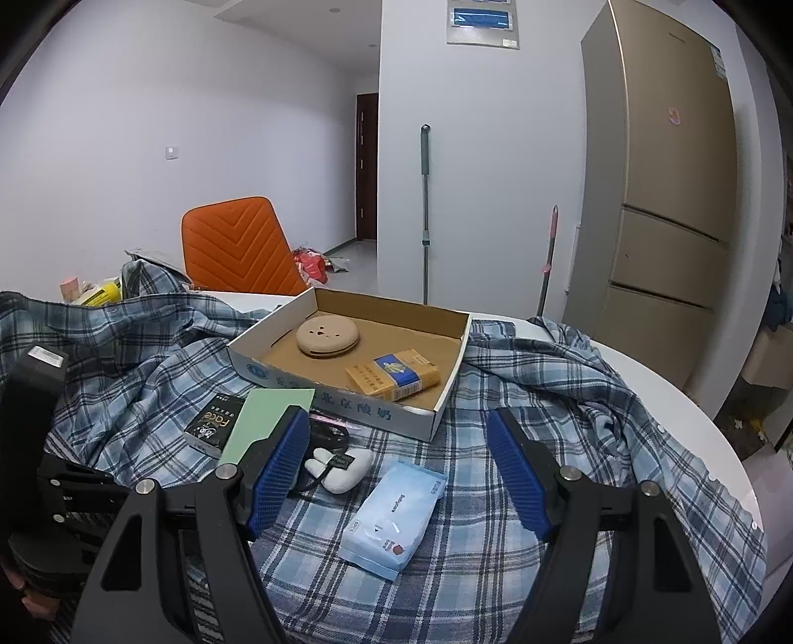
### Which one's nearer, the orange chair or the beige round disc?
the beige round disc

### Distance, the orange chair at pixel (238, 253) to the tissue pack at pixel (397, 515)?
967 millimeters

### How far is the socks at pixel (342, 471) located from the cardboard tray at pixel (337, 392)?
83 millimeters

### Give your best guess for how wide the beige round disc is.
81 millimeters

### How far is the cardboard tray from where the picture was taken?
261 millimeters

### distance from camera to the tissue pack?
164 millimeters

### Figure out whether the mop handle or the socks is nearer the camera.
the socks

